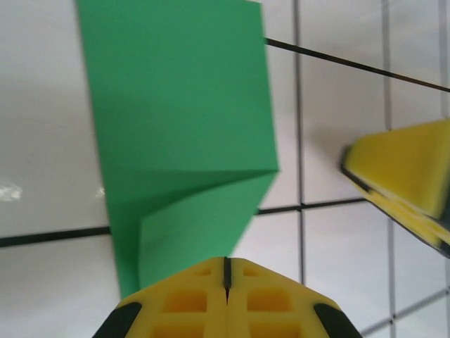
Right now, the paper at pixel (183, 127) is 7.3 cm from the gripper tips.
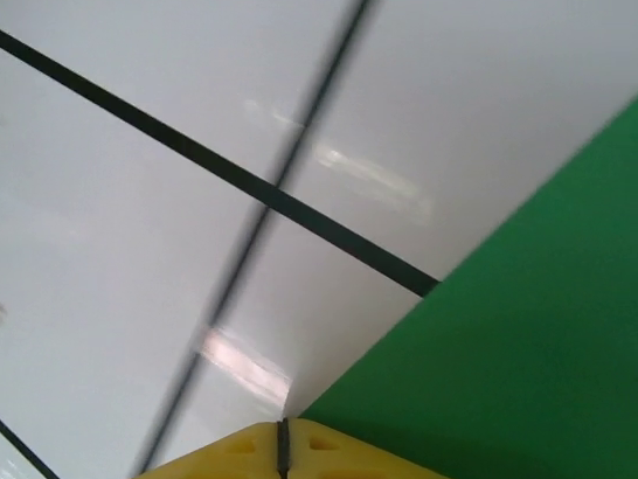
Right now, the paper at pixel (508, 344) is 4.7 cm from the gripper tips.
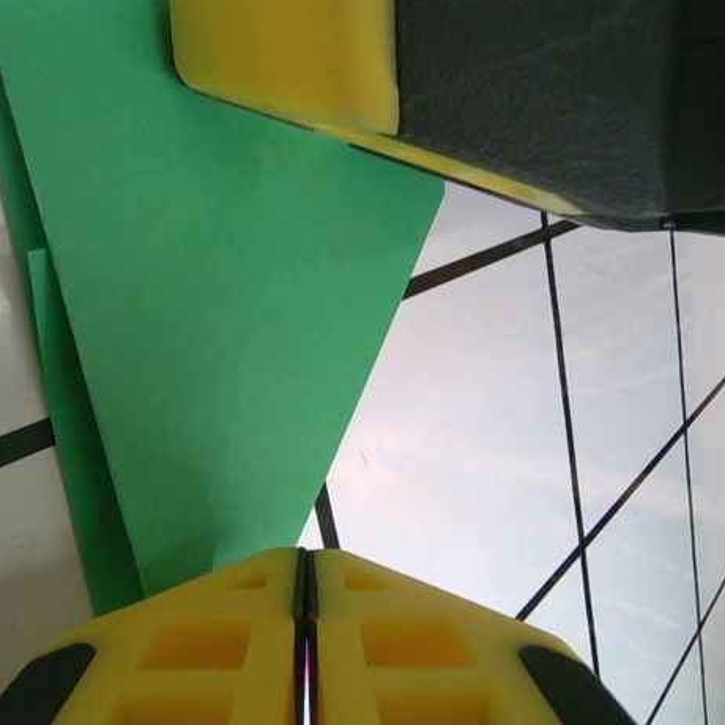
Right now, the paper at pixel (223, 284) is 4.8 cm from the gripper tips.
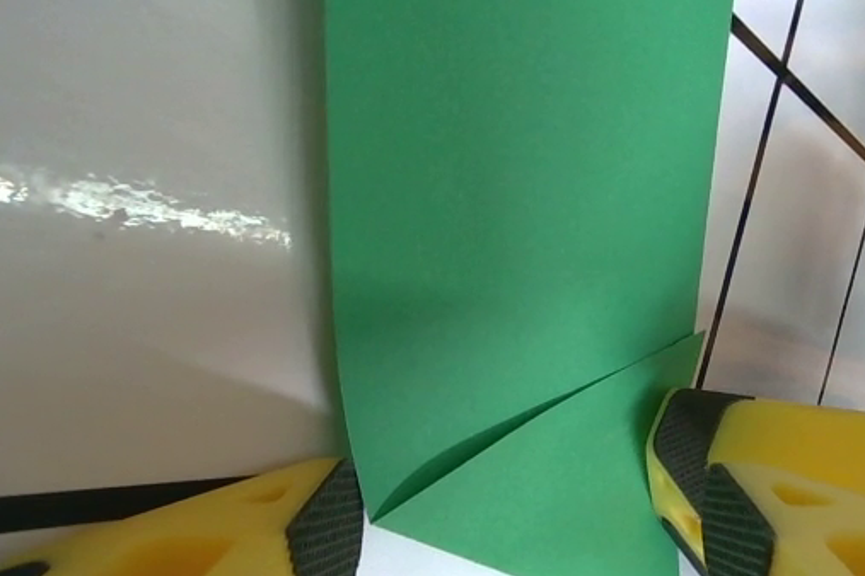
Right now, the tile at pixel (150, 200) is 6.1 cm from the gripper tips.
